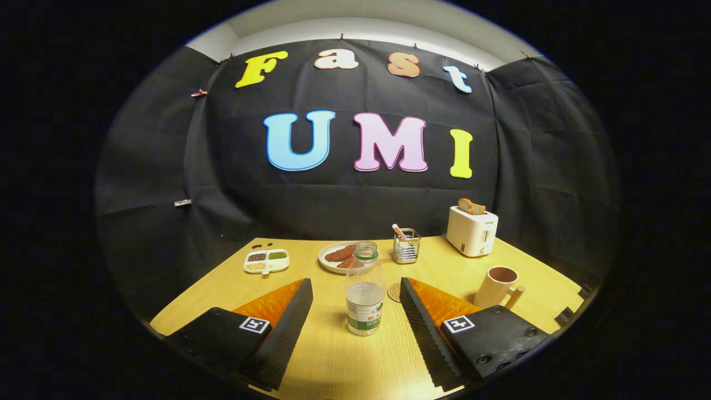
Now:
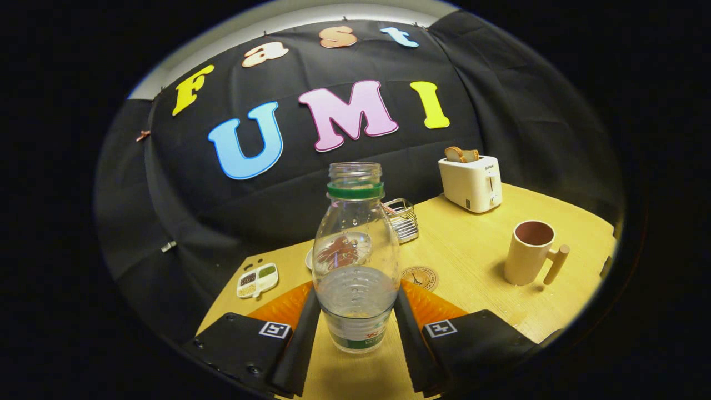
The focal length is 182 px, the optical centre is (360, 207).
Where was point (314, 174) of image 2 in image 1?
[345, 187]
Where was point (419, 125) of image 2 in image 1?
[444, 171]
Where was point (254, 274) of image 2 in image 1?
[264, 255]
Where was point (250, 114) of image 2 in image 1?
[308, 115]
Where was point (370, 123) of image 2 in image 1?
[405, 158]
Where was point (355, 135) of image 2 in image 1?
[390, 165]
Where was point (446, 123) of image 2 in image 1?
[469, 174]
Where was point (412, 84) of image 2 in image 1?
[452, 131]
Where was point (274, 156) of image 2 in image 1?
[317, 160]
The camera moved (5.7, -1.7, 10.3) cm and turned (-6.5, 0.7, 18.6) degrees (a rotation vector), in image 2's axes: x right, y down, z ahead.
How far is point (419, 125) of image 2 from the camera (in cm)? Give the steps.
Match in image 1: (444, 171)
Lens distortion: too large to triangulate
Estimated depth ~ 70.6 cm
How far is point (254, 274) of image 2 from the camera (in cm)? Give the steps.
Match in image 1: (264, 255)
Lens distortion: too large to triangulate
Estimated depth ~ 47.5 cm
